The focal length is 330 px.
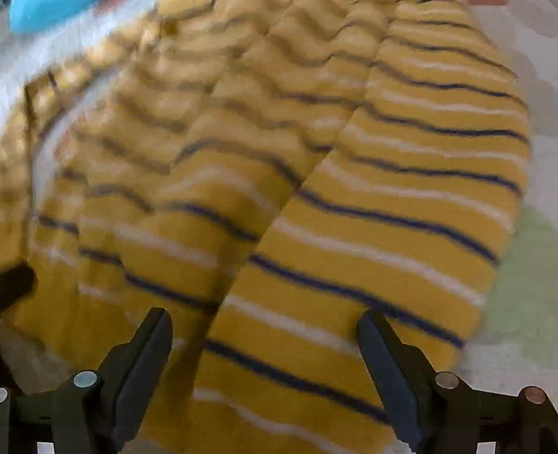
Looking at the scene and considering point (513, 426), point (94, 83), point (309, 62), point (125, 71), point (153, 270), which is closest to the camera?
point (513, 426)

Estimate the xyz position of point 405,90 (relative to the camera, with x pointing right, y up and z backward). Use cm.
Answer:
(7.9, 8.4, -18.2)

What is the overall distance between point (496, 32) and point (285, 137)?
26.4 centimetres

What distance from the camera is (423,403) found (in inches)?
2.64

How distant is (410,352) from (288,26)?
0.732ft

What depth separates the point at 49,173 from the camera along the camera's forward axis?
22.1 cm

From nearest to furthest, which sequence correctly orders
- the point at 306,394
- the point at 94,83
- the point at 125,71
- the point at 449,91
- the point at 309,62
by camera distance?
1. the point at 306,394
2. the point at 449,91
3. the point at 309,62
4. the point at 125,71
5. the point at 94,83

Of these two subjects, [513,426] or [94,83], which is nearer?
[513,426]

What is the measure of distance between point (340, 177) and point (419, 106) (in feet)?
0.242

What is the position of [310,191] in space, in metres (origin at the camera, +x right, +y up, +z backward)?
(0.015, 0.017, -0.156)

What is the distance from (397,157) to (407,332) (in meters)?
0.088

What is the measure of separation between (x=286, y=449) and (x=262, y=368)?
0.036 m

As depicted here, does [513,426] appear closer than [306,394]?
Yes

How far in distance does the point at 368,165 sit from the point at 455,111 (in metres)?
0.071

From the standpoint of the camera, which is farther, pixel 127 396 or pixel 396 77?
pixel 396 77

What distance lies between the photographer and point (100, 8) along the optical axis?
0.409 m

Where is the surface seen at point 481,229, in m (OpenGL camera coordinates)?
(0.091, -0.001, -0.127)

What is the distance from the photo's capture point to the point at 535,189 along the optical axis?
0.522ft

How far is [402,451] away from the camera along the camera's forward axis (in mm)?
110

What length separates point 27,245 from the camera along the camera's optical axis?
0.189 metres

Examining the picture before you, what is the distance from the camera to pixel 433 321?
117mm

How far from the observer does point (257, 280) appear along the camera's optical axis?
5.43 inches

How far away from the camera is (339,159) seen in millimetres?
162
